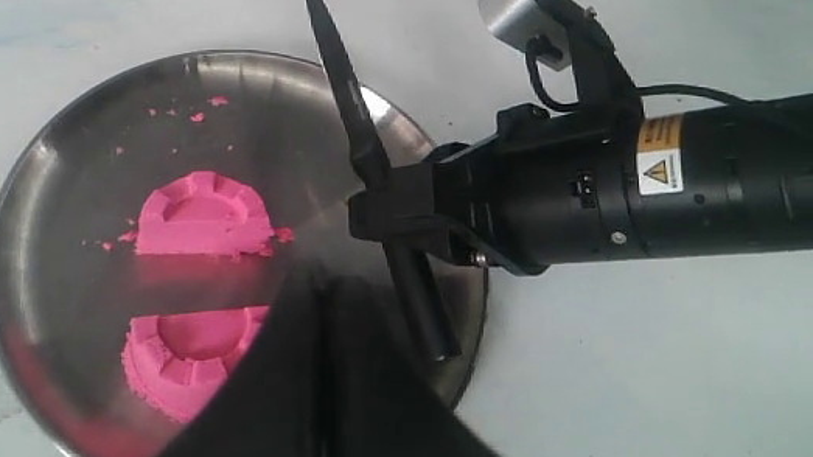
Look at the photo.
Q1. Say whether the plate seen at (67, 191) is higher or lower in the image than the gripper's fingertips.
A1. higher

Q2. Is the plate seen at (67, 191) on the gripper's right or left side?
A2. left

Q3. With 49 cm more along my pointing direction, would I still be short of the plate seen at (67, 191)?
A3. no

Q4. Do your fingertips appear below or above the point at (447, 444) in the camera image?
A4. above

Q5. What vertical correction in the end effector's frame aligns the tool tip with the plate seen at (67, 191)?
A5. down 10.9 cm

